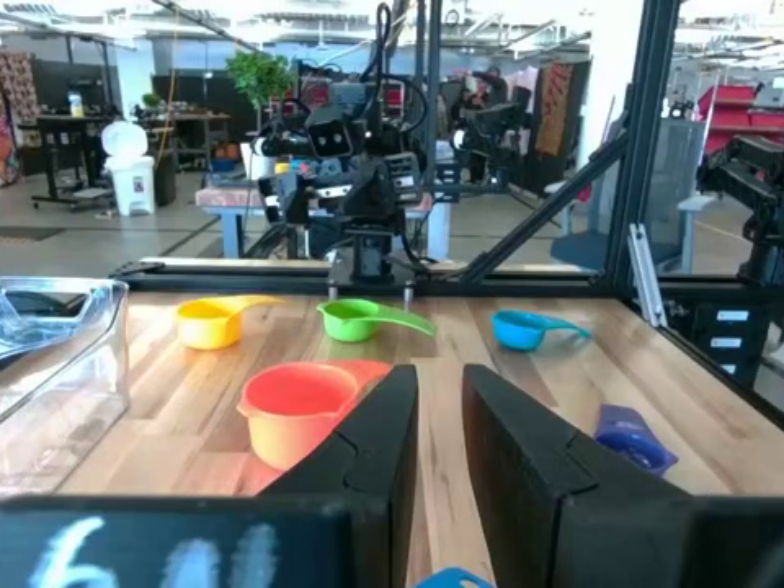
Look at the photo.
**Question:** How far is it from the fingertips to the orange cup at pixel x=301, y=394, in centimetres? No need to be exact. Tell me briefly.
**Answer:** The orange cup at pixel x=301, y=394 sits 33 cm from the gripper's fingertips.

